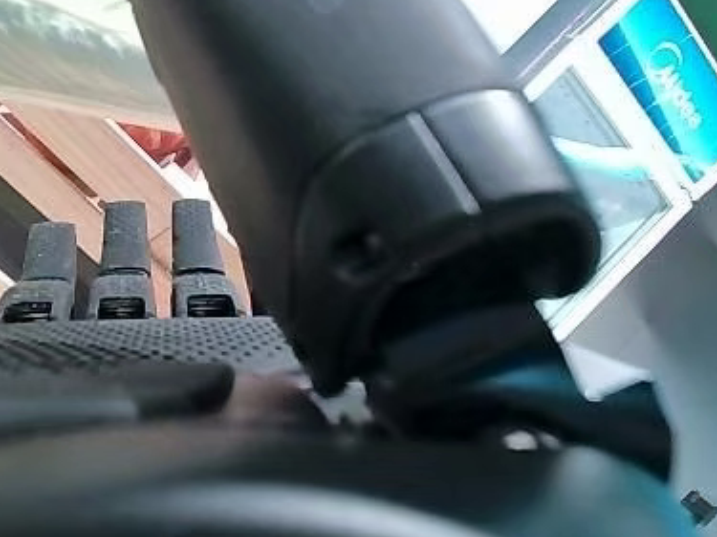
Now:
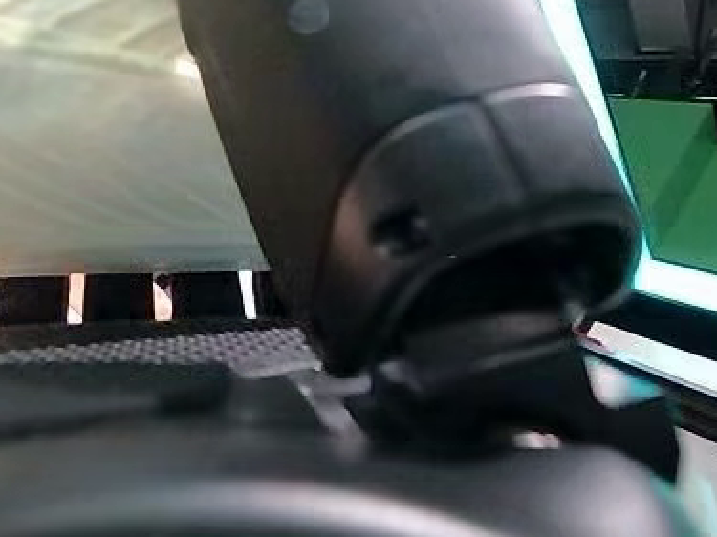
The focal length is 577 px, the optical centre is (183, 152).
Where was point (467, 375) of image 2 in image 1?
on the gripper
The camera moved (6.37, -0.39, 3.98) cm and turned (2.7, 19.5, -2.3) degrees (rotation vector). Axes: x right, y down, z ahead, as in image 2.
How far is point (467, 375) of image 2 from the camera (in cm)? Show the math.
Match in image 1: it moves with the camera, so can't triangulate
Depth ~ 5.3 cm
